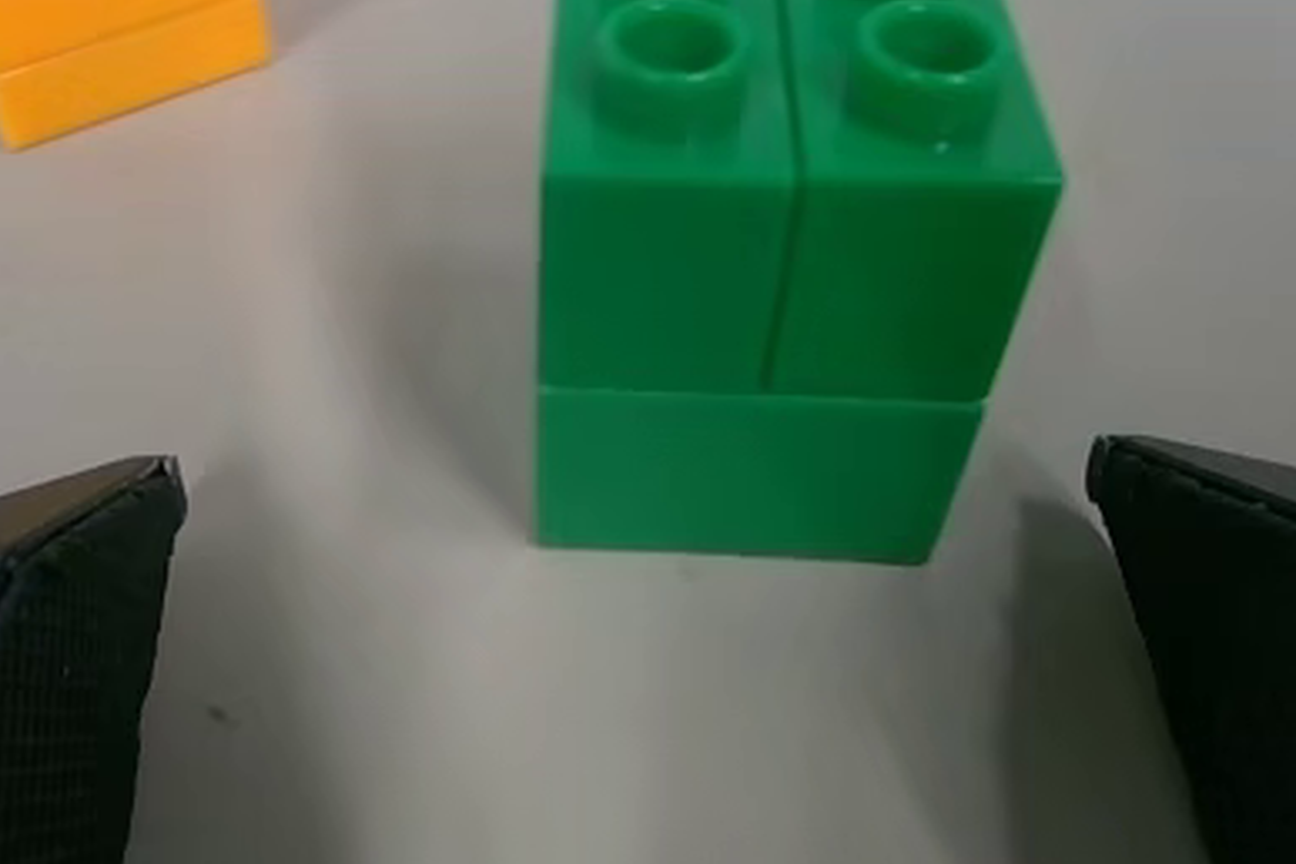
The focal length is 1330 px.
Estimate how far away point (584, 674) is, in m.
0.097
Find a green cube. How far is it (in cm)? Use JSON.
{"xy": [932, 172], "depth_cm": 8.0}
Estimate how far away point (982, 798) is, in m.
0.091
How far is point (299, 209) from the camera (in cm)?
13.3
